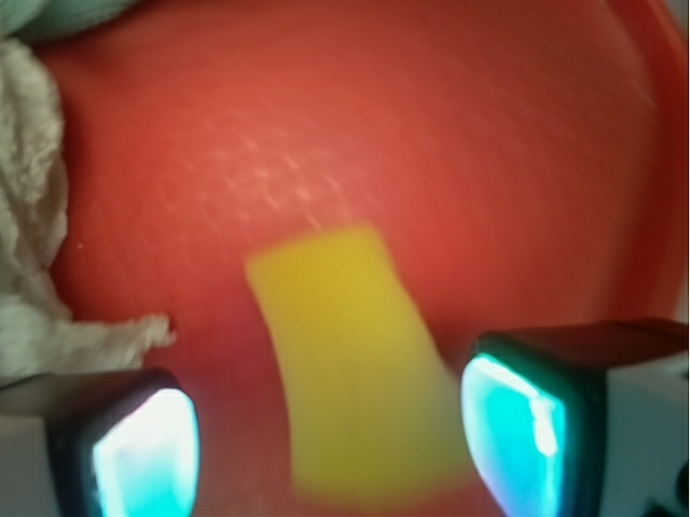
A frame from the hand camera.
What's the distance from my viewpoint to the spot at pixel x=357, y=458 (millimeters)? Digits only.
100

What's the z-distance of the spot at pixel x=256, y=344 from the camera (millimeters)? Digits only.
100

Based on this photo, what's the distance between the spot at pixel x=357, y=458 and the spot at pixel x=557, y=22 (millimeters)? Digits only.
150

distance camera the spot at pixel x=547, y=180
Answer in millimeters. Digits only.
105

